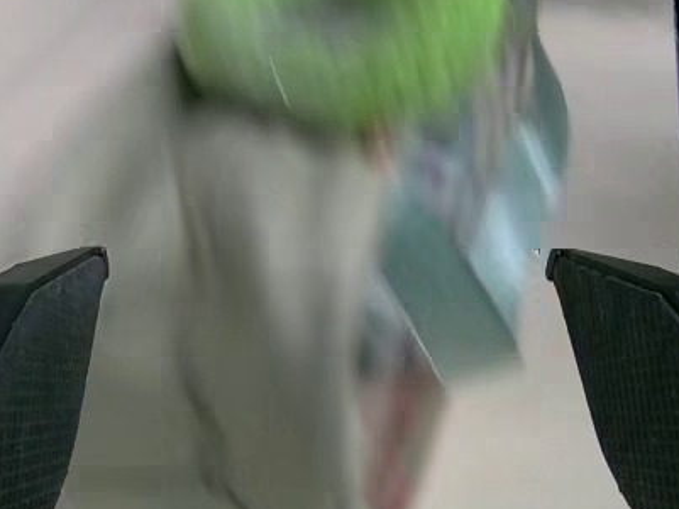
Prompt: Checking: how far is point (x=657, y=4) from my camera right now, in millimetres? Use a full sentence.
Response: From the lens, point (x=657, y=4) is about 479 millimetres away.

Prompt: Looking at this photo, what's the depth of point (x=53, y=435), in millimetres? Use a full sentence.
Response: The camera is separated from point (x=53, y=435) by 76 millimetres.

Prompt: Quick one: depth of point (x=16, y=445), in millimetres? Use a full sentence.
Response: The range from the camera to point (x=16, y=445) is 66 millimetres.

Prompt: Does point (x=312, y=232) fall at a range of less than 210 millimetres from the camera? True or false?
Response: True.

